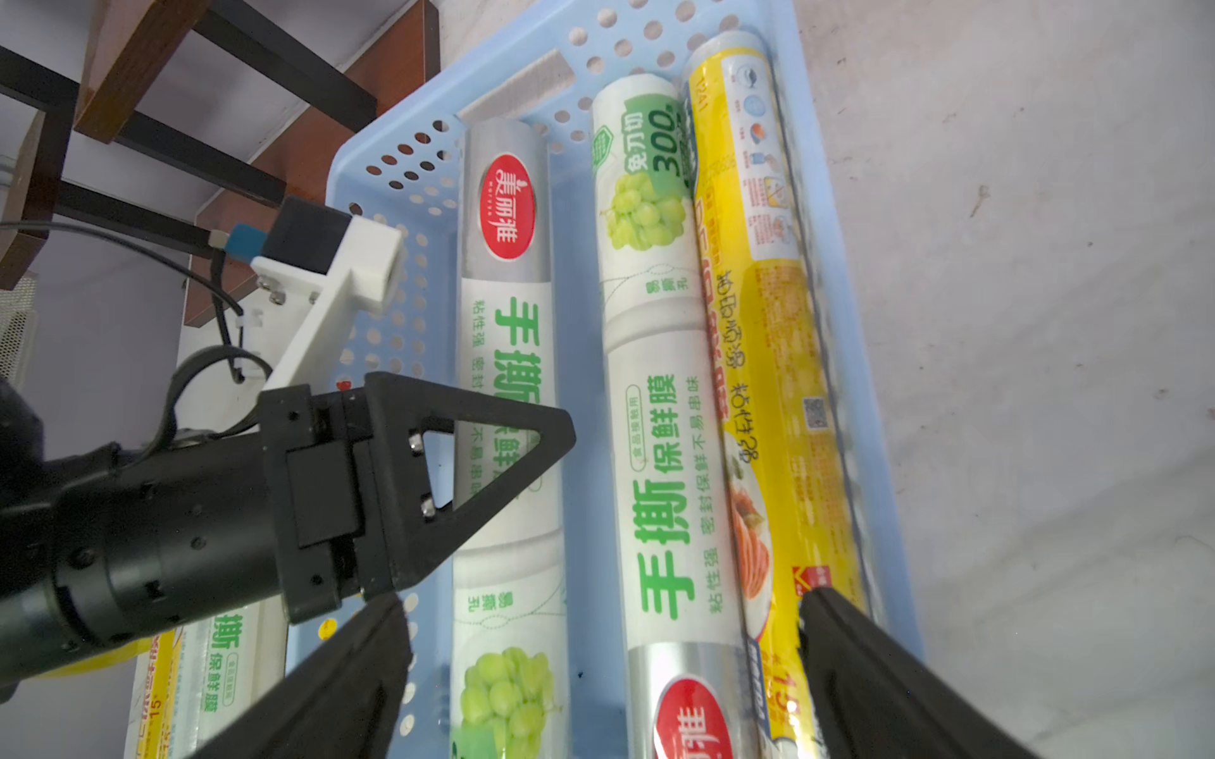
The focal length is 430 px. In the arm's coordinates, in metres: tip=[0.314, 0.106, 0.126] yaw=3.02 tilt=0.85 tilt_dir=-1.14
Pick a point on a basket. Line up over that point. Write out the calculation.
Basket: pixel (571, 45)
Spot straight below the gripper: (700, 565)
Offset right in the picture ≈ -0.040 m
Offset up in the picture ≈ 0.207 m
Picture right, in the arm's axes = (cos(yaw), sin(yaw)) = (cos(3.02), sin(3.02)) = (-0.993, 0.121)
Picture up, in the arm's axes = (-sin(yaw), cos(yaw)) = (-0.121, -0.993)
Move = offset right × picture right + offset up × picture up = -0.040 × (-0.993, 0.121) + 0.207 × (-0.121, -0.993) = (0.015, -0.210) m
Goal = tip + move = (0.314, 0.106) + (0.015, -0.210) = (0.329, -0.104) m
Length of the move = √(0.015² + (-0.210)²) = 0.211 m
Lined up before moving (within 0.02 m)? 0.211 ≥ 0.02, so no
